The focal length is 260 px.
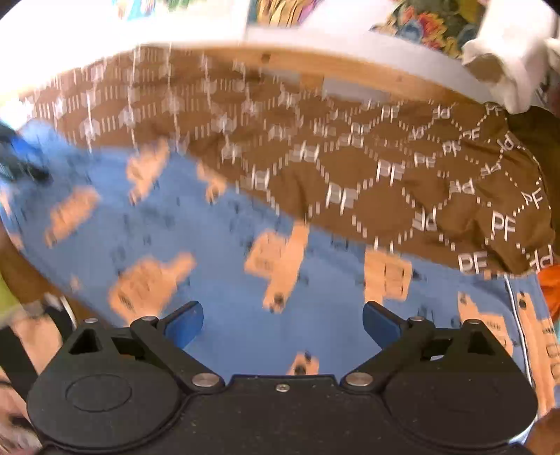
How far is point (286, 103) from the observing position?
1.432ft

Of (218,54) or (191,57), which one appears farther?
(218,54)

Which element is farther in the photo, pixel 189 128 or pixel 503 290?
pixel 189 128

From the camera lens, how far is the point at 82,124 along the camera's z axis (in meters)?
0.29

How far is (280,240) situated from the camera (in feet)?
0.75

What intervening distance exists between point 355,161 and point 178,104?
11.60 inches

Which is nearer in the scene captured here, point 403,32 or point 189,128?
point 189,128

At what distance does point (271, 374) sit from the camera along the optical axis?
13.8 centimetres

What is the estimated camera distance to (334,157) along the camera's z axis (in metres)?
0.29

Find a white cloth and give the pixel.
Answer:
[511, 53]

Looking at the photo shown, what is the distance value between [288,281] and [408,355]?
134 mm

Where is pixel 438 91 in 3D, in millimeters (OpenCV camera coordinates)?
(314, -305, 394)

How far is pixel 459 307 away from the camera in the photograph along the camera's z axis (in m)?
0.17

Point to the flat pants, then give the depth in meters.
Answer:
(210, 245), 0.221 meters

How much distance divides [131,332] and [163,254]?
0.14 metres

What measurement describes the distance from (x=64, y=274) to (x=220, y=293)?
0.494ft

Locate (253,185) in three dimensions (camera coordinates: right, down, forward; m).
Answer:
(-0.032, -0.062, 0.282)

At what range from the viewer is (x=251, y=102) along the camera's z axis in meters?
0.43

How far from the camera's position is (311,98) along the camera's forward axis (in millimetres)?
445
